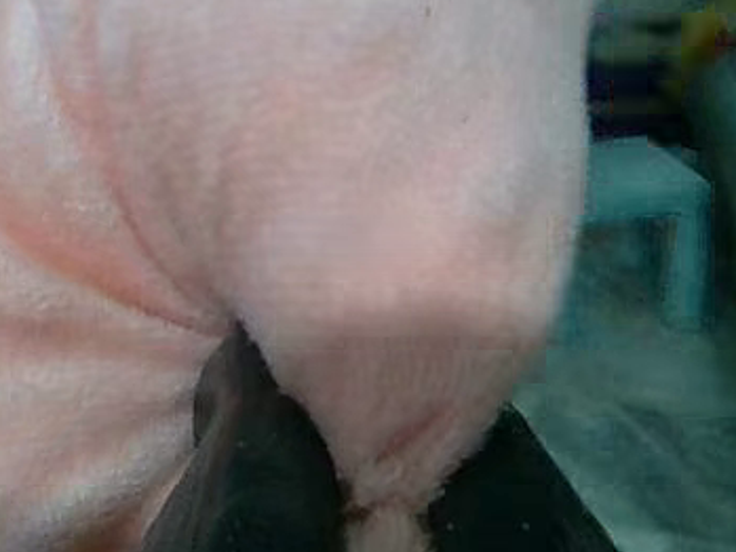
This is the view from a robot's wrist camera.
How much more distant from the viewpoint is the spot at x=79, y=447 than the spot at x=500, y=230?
about 0.024 metres
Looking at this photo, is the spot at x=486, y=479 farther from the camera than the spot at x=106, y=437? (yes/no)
no
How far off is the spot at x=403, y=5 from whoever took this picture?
about 0.079 metres
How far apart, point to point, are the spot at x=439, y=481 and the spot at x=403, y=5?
about 0.042 metres
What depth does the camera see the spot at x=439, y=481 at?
about 0.069 metres
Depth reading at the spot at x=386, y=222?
about 0.071 metres
